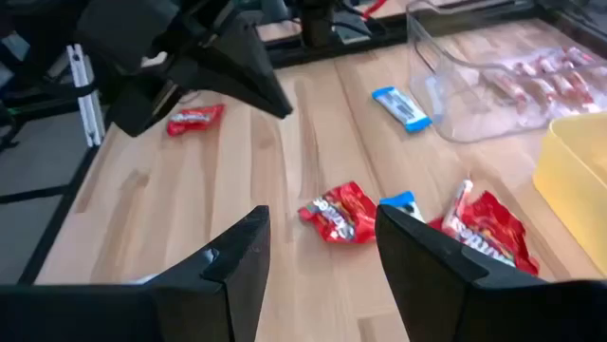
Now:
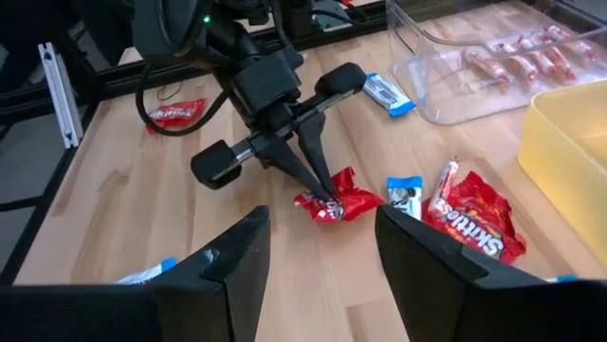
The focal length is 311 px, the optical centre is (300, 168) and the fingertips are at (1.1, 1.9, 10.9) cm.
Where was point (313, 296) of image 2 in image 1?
[325, 307]
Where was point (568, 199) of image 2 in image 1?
[583, 224]
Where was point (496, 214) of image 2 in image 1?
[510, 235]
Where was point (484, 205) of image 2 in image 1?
[497, 226]
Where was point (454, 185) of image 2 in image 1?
[469, 204]
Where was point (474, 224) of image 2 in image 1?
[487, 244]
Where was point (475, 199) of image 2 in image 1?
[489, 218]
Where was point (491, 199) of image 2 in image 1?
[505, 219]
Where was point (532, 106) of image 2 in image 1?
[550, 130]
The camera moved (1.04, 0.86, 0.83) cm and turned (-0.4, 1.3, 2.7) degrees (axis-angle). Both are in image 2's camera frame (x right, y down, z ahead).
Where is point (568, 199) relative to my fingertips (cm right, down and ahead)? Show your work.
Same point in image 1: (583, 224)
Lens distortion: small
Corrected for the turn = (583, 224) rotated by (0.4, -1.3, -2.7) degrees = (572, 208)
Parallax in y = 208 - 199 = 9 px, too small to triangulate
Estimated depth ≈ 24.7 cm
Right of the camera ≈ 21.7 cm
Down from the camera ≈ 2.5 cm
Offset = (right, down, depth) - fingertips = (21.7, 2.5, 24.7) - (1.1, 1.9, 10.9) = (20.6, 0.6, 13.8) cm
Between the fingers? no
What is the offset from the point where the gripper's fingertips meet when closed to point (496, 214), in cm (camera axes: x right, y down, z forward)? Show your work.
Same point in image 1: (510, 235)
Lens distortion: small
Corrected for the turn = (510, 235) rotated by (0.4, -1.3, -2.7) degrees = (502, 222)
Parallax in y = 222 - 214 = 8 px, too small to triangulate
Estimated depth ≈ 25.8 cm
Right of the camera ≈ 16.5 cm
Down from the camera ≈ 3.9 cm
Offset = (right, down, depth) - fingertips = (16.5, 3.9, 25.8) - (1.1, 1.9, 10.9) = (15.4, 2.0, 14.9) cm
Between the fingers? no
